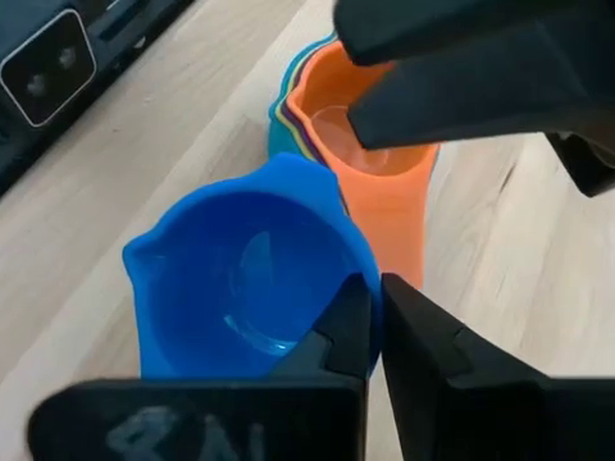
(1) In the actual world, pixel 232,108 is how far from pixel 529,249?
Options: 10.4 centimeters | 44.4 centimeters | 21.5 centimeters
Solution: 21.5 centimeters
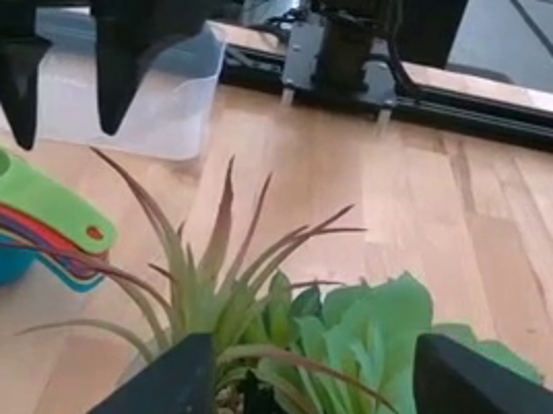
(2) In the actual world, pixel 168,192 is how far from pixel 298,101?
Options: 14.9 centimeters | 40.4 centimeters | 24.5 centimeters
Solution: 24.5 centimeters
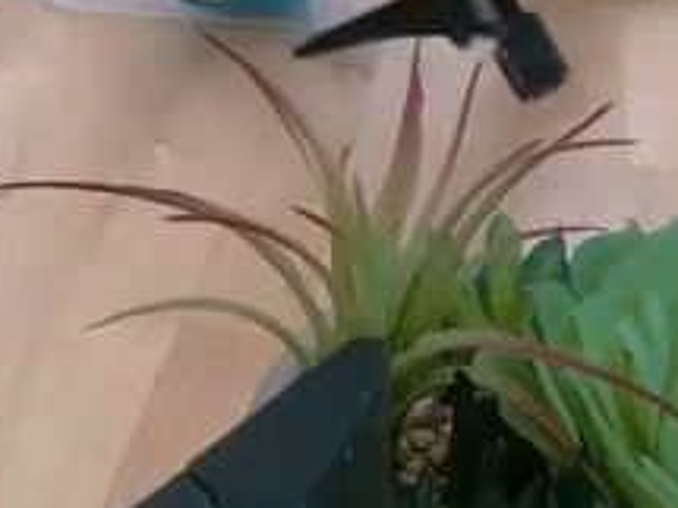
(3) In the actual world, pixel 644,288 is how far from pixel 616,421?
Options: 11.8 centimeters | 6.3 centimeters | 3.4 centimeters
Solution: 3.4 centimeters
